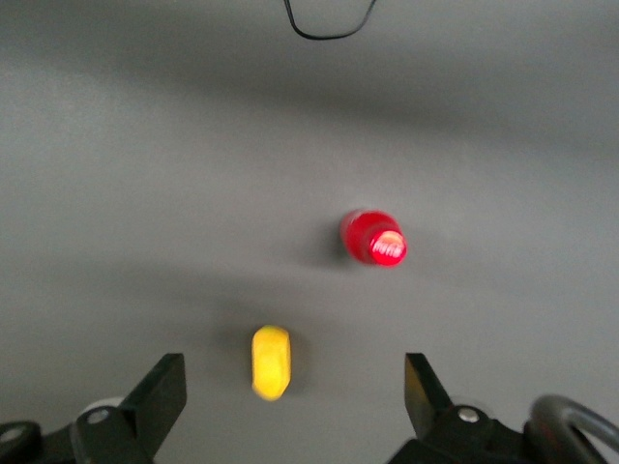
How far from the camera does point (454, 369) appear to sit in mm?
448

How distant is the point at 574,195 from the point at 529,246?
0.080 meters

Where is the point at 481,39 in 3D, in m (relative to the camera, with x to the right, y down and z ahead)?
(0.193, -0.223, 0.425)

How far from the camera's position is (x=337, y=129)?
430 millimetres

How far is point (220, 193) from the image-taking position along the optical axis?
0.434 metres

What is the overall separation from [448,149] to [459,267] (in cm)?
13.9

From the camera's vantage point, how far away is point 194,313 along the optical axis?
1.452 feet

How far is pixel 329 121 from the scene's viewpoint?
42.9cm

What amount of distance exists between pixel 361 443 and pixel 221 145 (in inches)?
15.60

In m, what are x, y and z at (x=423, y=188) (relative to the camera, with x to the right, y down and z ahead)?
(0.127, -0.052, 0.434)

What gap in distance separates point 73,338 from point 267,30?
1.411 ft

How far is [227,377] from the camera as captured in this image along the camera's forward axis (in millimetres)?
448

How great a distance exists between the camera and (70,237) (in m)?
0.436

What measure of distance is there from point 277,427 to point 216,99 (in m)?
0.399

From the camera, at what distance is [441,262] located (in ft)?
1.443

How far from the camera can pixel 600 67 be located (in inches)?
16.86

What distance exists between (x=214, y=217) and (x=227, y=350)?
0.159 meters

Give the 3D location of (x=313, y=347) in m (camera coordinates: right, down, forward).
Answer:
(0.000, 0.138, 0.446)
